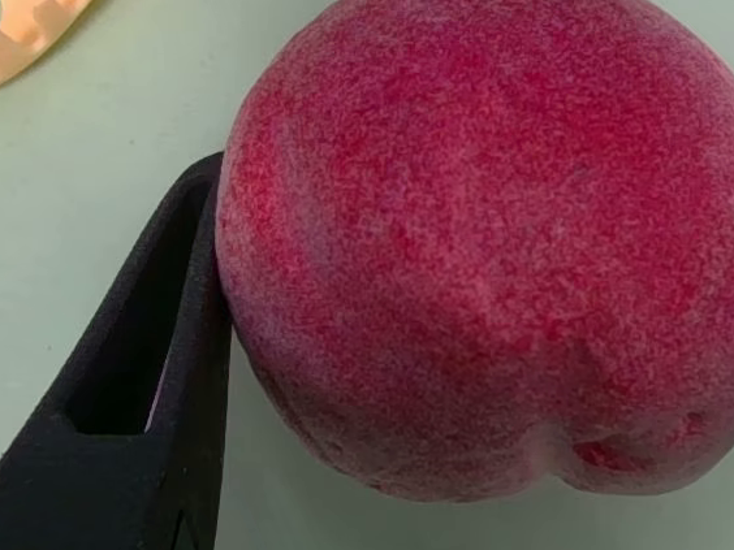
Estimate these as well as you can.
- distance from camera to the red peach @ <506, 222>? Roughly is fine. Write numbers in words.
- seventy-nine millimetres
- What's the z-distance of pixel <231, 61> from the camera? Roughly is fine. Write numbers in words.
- one hundred fifty-six millimetres
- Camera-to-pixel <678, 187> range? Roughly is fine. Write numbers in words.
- eighty millimetres
